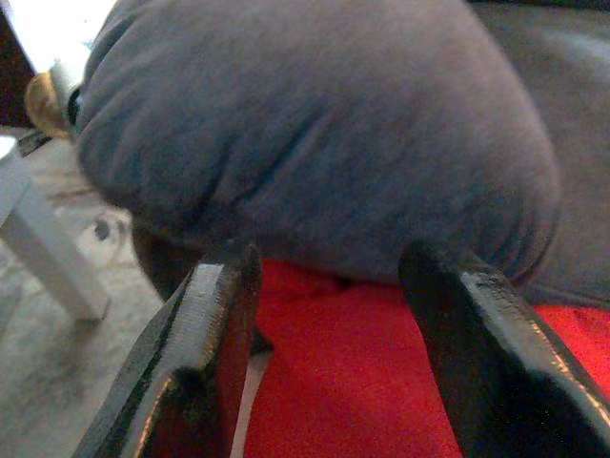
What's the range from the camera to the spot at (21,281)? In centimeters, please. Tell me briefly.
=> In this image, the depth of the spot at (21,281) is roughly 69.8 cm.
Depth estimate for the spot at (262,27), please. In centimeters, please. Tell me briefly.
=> The distance from the camera to the spot at (262,27) is 13.9 cm.
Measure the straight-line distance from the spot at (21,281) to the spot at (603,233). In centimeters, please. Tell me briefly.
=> Straight-line distance, the spot at (21,281) to the spot at (603,233): 86.8 cm.
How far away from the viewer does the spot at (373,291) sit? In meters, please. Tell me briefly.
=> The distance between the lens and the spot at (373,291) is 0.185 m.
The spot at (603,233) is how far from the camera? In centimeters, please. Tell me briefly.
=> The distance from the camera to the spot at (603,233) is 28.8 cm.
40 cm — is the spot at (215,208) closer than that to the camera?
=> Yes
